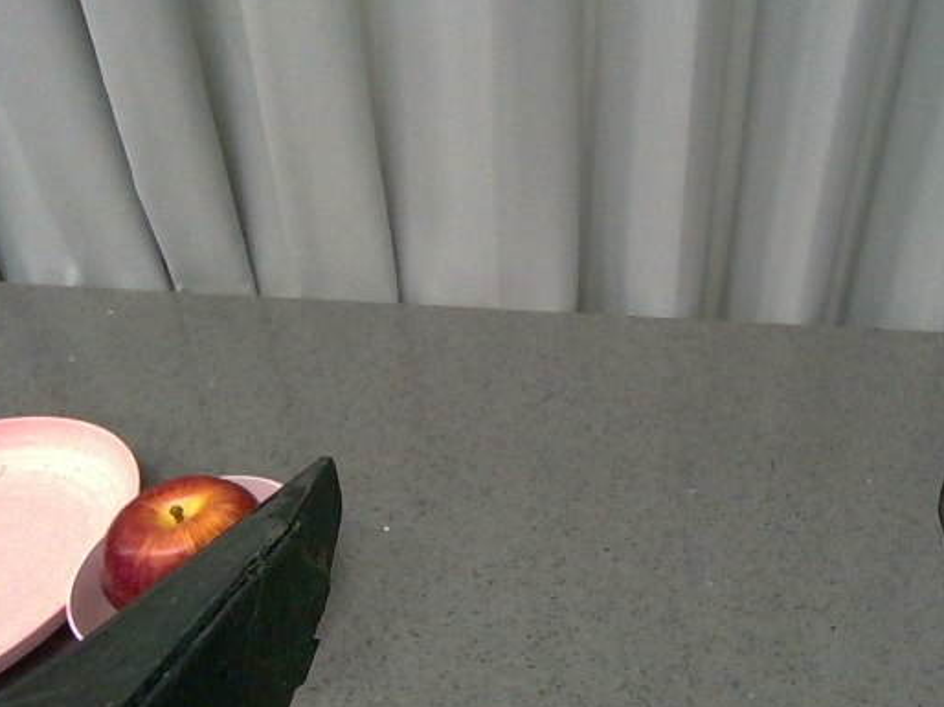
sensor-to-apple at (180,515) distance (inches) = 14.4
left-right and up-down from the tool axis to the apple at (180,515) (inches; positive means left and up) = (+8.0, -8.0)
